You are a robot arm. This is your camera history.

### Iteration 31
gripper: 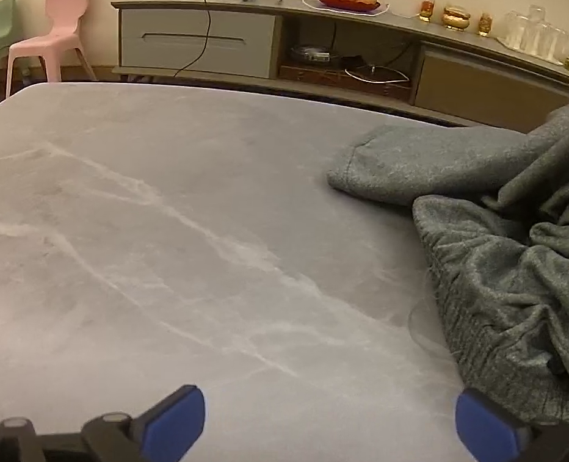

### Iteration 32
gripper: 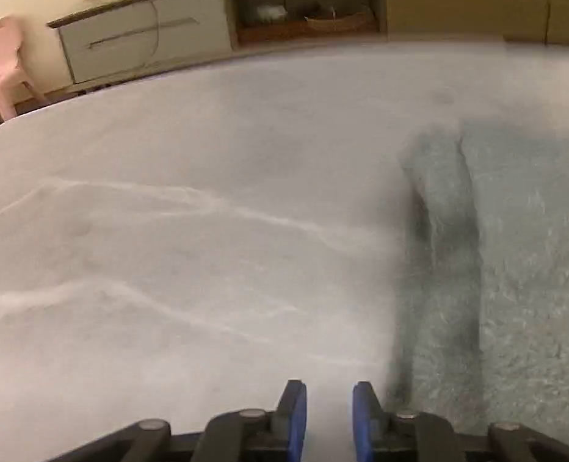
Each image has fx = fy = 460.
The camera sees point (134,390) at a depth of 18.5 cm.
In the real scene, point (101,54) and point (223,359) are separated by 155.8 cm, point to point.
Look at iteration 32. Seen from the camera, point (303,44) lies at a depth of 141.1 cm.
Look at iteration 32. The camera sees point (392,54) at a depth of 46.9 cm.
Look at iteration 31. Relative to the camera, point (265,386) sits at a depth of 21.6 cm.
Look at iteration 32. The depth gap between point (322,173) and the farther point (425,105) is 6.6 cm.
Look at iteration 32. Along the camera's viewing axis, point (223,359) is 19.2 cm out.
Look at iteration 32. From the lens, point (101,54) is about 143.5 cm away.
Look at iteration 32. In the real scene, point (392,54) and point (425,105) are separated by 14.3 cm, point to point.
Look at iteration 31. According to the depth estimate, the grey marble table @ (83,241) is 29.5 cm from the camera.
